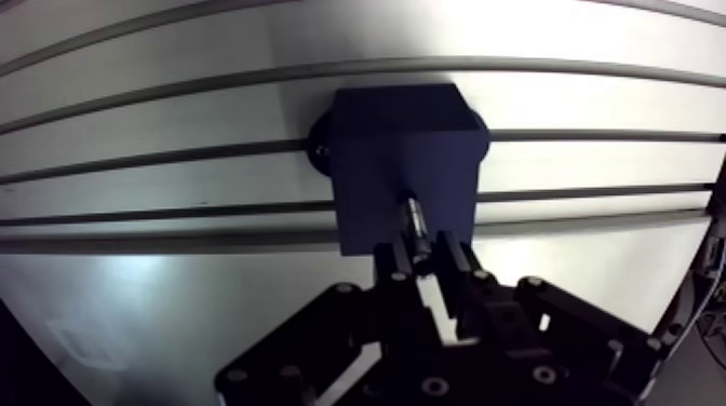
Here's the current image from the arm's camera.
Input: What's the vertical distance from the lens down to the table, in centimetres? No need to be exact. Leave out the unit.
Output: 25
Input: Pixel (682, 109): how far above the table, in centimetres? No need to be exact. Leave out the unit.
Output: 0
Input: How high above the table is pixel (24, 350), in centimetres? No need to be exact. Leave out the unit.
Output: 2
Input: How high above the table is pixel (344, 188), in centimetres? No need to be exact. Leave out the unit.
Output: 7
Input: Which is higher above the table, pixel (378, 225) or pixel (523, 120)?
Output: pixel (378, 225)
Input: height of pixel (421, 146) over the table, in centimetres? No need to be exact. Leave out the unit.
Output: 7
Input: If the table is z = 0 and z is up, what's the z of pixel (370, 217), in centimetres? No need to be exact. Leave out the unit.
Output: 7
